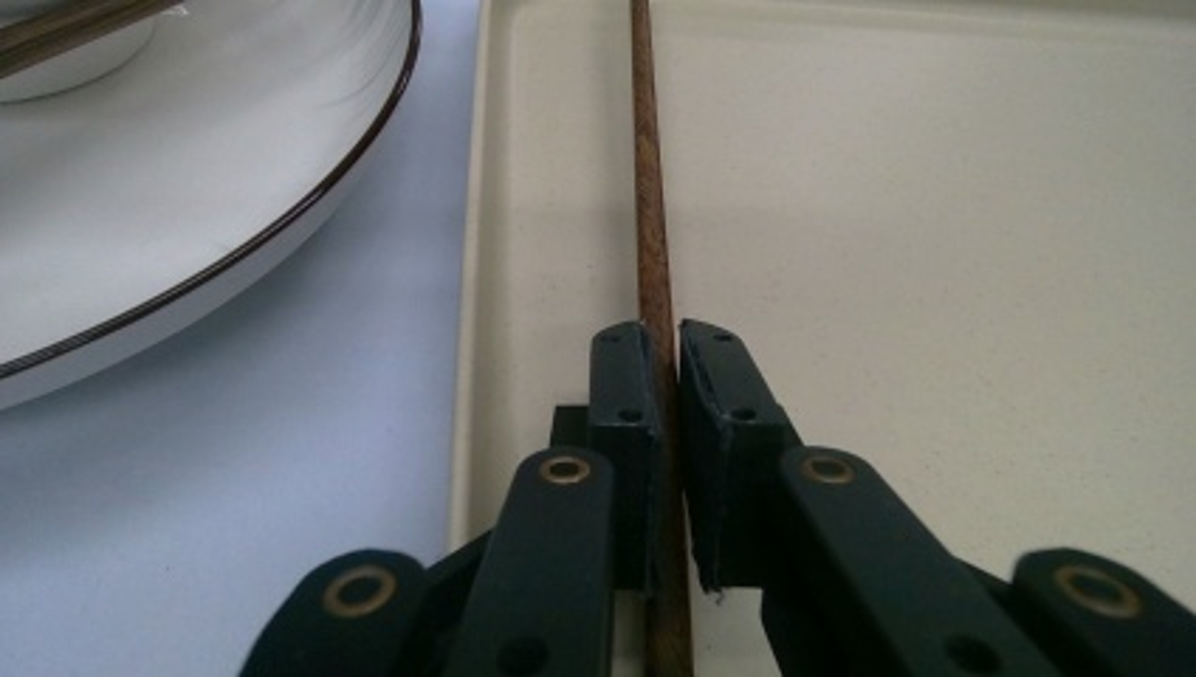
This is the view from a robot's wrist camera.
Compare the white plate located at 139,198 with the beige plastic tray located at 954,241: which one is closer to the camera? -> white plate
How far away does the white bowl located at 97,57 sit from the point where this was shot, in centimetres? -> 13.2
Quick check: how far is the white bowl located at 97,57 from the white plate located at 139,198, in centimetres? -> 3.8
